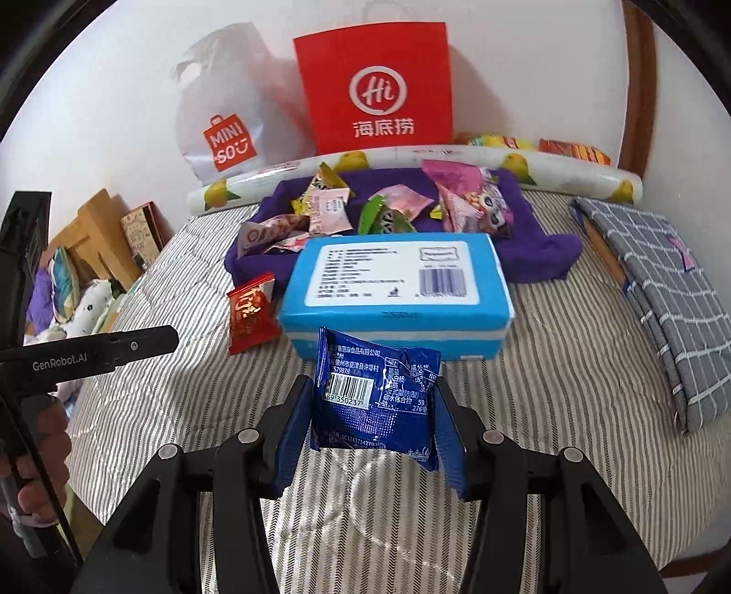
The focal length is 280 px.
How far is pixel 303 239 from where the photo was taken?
10.83 inches

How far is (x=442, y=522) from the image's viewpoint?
0.132m

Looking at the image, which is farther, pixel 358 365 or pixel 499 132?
pixel 499 132

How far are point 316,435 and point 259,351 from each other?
5.99 inches

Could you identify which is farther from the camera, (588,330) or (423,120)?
(423,120)

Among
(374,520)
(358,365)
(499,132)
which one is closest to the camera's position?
(358,365)

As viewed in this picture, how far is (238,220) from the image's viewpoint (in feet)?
1.353

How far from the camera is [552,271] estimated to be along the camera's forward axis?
23.2cm

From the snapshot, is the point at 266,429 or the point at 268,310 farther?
the point at 268,310

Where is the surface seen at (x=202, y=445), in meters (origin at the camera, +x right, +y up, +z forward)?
(-0.135, -0.108, 0.176)

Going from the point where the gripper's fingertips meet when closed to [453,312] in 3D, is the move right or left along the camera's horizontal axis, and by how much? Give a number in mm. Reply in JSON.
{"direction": "right", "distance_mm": 49}

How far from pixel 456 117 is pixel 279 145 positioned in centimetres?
33.6

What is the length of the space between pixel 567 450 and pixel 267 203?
0.392m

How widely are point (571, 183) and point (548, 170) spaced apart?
0.055 m

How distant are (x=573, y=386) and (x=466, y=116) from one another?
509mm

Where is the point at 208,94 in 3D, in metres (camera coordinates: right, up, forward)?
(-0.256, 0.340, 0.286)

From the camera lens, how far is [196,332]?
259mm

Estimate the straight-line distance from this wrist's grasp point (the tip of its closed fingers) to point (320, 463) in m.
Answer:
0.083

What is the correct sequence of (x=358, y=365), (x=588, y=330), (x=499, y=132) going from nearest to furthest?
(x=358, y=365) < (x=588, y=330) < (x=499, y=132)

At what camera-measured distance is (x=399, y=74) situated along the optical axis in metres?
0.300

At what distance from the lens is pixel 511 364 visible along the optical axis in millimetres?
197

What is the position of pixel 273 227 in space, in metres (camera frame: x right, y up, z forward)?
(-0.106, 0.090, 0.282)

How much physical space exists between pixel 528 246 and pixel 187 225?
567mm

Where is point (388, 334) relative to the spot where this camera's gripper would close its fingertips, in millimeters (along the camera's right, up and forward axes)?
(10, 21, 56)

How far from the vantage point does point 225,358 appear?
233 mm

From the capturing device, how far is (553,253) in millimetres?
220

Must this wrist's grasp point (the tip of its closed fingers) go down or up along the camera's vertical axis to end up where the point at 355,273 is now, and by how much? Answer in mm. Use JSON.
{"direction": "up", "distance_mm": 62}
